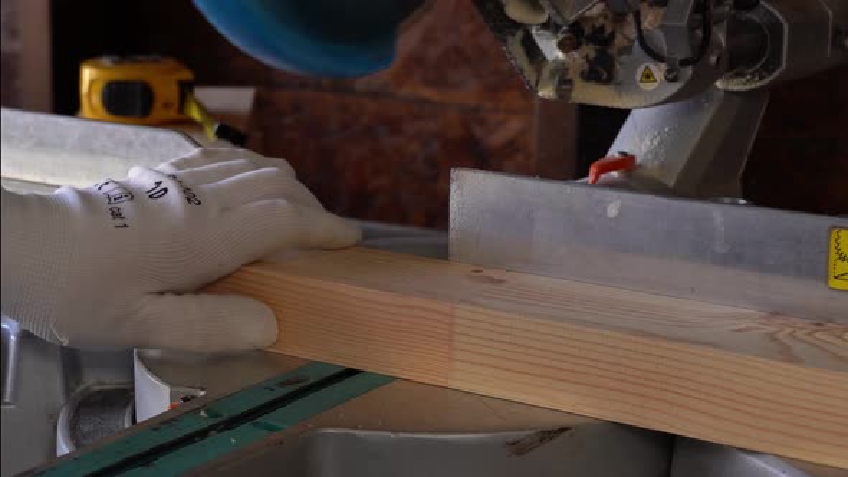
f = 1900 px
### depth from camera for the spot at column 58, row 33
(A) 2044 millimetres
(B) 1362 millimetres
B

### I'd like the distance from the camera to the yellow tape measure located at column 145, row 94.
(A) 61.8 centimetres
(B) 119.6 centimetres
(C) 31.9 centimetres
B

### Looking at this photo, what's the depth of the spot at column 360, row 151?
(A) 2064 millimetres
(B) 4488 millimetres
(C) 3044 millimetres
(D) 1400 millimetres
D

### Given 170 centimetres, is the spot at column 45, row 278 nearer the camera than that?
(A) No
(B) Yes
B

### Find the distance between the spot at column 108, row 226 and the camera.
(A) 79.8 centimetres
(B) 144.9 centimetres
A

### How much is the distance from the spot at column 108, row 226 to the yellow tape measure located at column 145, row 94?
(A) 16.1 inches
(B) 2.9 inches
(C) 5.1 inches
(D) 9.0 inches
A

